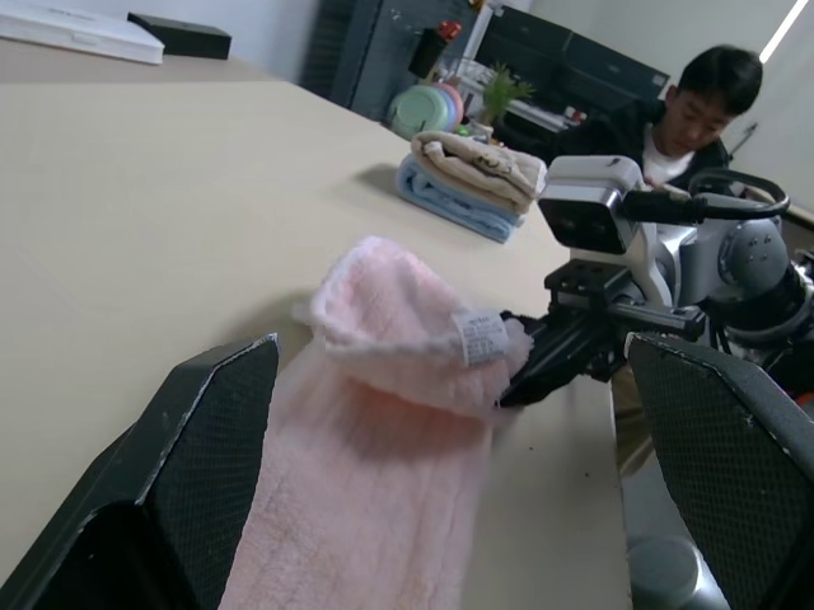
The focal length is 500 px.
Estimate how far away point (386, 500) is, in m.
0.218
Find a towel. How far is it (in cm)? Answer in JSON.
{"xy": [506, 178], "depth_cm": 57.5}
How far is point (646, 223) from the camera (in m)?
0.240
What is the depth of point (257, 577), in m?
0.165
